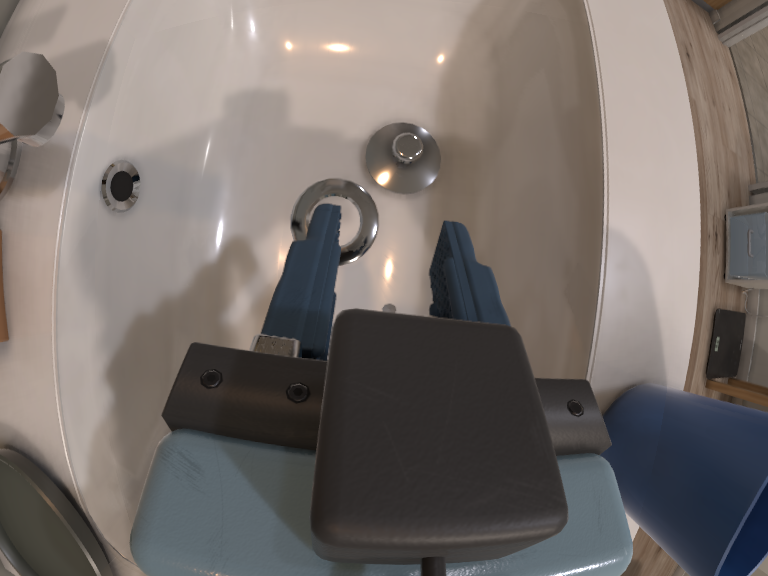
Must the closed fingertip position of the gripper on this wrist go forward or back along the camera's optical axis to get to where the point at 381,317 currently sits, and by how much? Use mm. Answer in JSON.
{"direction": "back", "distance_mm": 101}

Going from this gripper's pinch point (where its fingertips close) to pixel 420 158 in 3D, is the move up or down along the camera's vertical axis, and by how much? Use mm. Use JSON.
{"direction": "up", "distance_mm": 67}

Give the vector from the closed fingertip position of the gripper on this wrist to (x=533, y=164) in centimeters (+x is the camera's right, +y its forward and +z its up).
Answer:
(8.5, 3.7, 5.1)

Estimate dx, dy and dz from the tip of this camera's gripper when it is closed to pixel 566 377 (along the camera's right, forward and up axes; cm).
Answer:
(8.7, 0.3, -6.4)

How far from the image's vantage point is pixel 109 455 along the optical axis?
15.5 centimetres

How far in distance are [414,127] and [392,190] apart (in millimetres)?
49

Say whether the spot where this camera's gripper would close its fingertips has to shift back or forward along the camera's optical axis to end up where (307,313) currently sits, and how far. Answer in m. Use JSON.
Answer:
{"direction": "back", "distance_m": 0.059}

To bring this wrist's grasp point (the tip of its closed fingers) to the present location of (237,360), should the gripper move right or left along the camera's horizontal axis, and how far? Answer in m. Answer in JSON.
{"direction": "left", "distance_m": 0.032}

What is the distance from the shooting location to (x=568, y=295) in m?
0.166

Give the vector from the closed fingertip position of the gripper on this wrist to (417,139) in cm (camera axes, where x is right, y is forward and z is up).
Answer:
(1.9, 6.1, 7.2)

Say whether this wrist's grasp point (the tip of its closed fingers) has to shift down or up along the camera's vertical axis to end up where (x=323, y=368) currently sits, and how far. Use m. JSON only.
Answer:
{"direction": "down", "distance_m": 0.037}

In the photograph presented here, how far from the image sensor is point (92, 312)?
150 millimetres

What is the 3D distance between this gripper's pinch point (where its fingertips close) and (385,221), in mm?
91

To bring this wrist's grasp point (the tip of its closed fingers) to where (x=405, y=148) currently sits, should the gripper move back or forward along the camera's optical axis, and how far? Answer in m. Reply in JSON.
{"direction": "forward", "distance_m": 0.060}

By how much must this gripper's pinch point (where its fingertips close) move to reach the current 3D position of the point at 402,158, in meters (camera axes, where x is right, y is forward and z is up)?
(0.010, 0.062, 0.059)

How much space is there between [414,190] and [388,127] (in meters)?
0.048

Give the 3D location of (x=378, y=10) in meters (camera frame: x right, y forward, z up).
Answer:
(-0.004, 0.215, 0.201)

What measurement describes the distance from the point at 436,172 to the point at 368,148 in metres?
0.049

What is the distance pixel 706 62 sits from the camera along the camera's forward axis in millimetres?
1096

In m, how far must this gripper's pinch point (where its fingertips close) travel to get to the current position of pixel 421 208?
0.095
